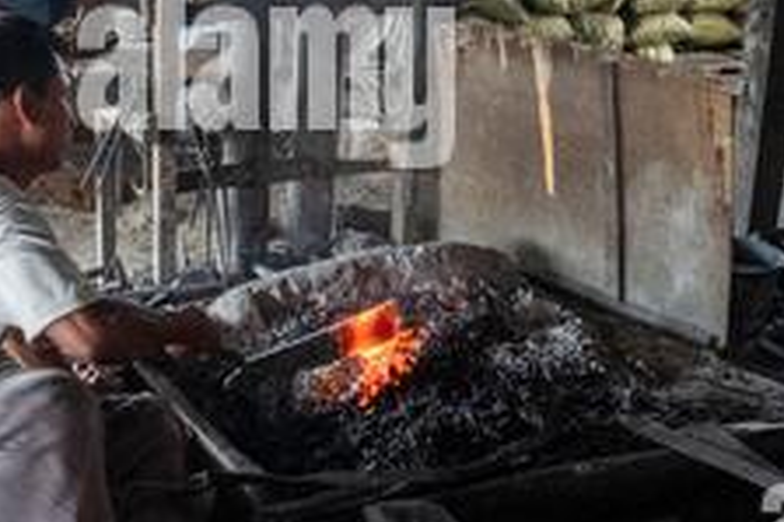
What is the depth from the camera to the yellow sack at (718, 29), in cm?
891.4
